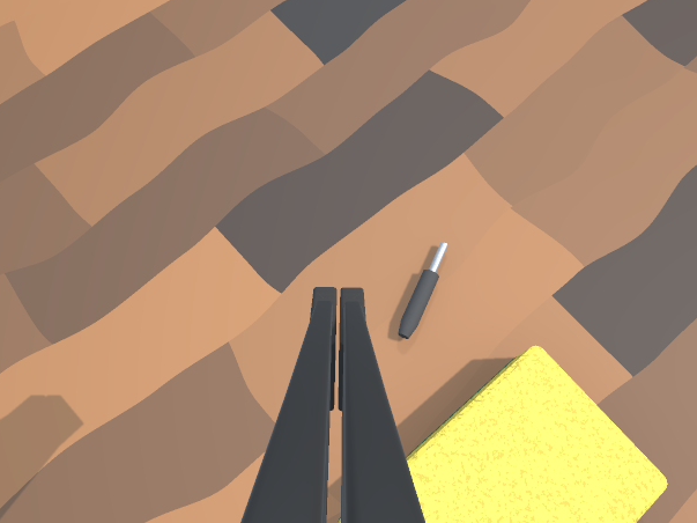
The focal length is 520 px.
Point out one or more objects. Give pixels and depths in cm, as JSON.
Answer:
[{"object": "plug", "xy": [421, 295], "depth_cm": 24.7}, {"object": "sponge", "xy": [531, 464], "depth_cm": 20.3}]

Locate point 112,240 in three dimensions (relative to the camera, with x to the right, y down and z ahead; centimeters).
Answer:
(-11.8, -1.1, 26.3)

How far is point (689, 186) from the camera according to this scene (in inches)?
11.11

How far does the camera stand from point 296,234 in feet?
0.875

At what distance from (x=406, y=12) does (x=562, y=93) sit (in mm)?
107

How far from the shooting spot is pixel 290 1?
32.5 centimetres

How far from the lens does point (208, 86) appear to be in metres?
0.300

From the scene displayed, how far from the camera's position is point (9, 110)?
291 mm

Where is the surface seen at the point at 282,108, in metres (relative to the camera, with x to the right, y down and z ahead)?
(-0.037, -0.086, 0.295)

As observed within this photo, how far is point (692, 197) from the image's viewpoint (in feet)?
0.918

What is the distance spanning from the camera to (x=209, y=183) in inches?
10.89

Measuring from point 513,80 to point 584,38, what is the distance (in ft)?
0.189

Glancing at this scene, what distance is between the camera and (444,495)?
0.199 m
